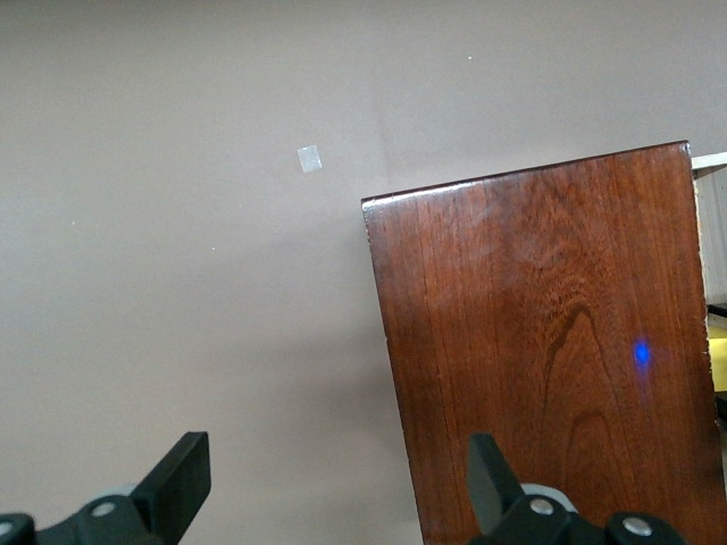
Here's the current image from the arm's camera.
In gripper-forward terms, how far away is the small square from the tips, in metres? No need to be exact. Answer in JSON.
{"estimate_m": 0.39}
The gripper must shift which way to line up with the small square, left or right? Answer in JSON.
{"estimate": "left"}
